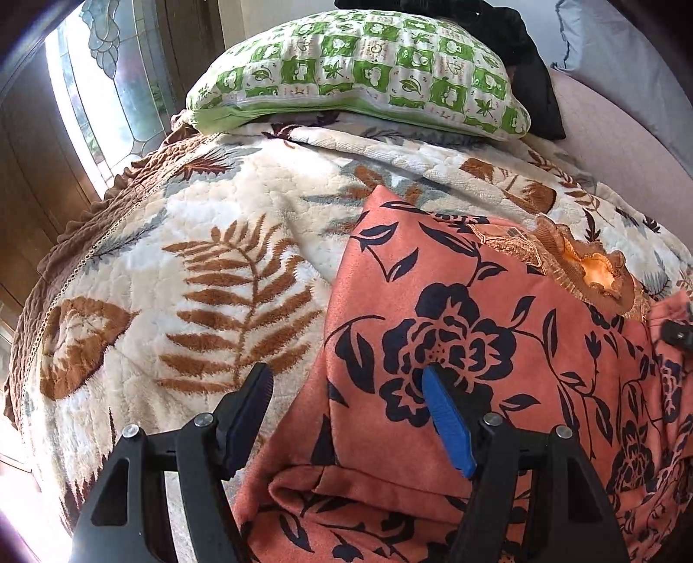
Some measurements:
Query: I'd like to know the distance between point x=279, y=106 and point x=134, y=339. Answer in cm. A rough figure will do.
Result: Around 32 centimetres, point to point.
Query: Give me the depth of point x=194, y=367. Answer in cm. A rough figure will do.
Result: Somewhere near 14 centimetres.
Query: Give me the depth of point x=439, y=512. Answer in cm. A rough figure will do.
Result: 8 centimetres.
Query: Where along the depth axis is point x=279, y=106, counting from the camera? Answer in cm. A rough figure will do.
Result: I'd say 28 centimetres.
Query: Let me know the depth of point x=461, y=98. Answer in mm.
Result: I'd say 230 millimetres.
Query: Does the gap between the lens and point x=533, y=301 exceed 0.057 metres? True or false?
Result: True
